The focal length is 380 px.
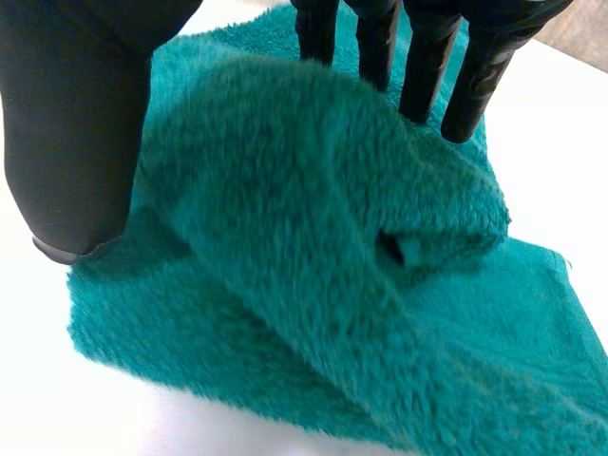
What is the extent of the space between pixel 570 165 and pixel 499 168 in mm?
75

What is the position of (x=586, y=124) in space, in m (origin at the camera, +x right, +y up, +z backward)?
(0.273, 0.095, -0.353)

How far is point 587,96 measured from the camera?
433mm

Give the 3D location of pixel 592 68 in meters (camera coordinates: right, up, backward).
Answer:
(0.442, 0.237, -0.562)

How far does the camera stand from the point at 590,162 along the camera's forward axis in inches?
11.41

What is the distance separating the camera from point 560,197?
241 mm

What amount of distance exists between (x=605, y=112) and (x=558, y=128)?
0.441ft

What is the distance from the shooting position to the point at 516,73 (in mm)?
421

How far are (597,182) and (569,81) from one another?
27.5 cm

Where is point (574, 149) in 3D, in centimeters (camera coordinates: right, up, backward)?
(22.2, 6.1, -30.0)

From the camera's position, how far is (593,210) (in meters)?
0.239

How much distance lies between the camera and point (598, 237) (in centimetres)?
22.1

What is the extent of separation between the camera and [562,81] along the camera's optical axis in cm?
45.4

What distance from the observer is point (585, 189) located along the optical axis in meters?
0.256

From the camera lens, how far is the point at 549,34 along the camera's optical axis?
615 mm
